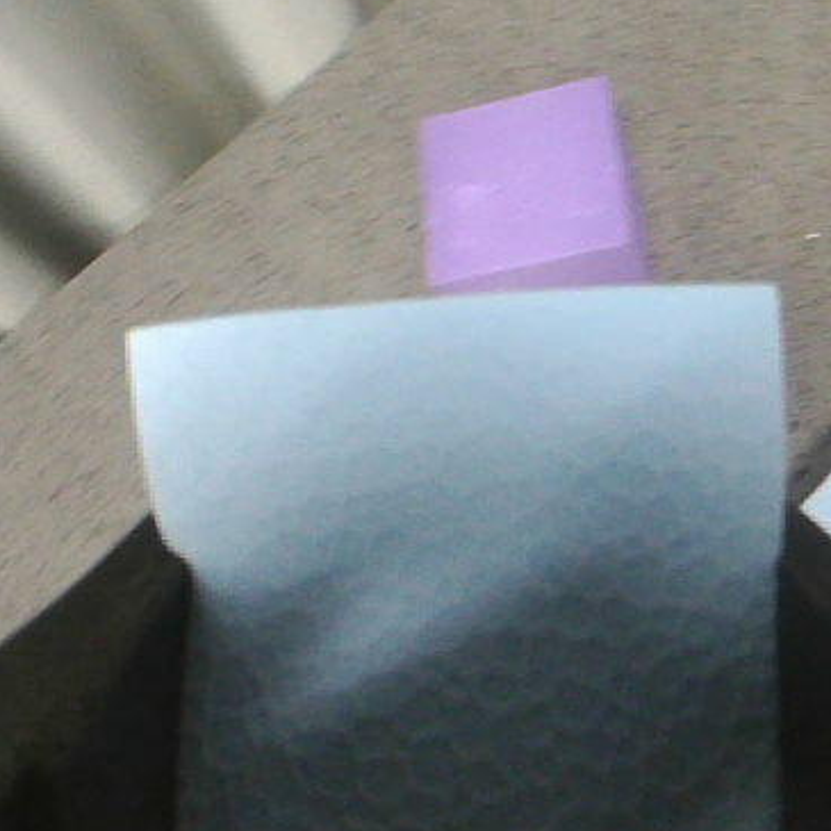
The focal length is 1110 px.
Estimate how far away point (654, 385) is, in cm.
9.5
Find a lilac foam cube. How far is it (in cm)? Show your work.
Pixel: (529, 187)
Edges: (427, 206), (629, 177)
Size in the image = sqrt((629 - 427)^2 + (206 - 177)^2) = 204 px
True size: about 6.0 cm
Distance = focal length * true size / size in the image = 1110 * 6.0 / 204 = 32.6 cm
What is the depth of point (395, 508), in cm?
9.5
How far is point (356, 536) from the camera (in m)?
0.095
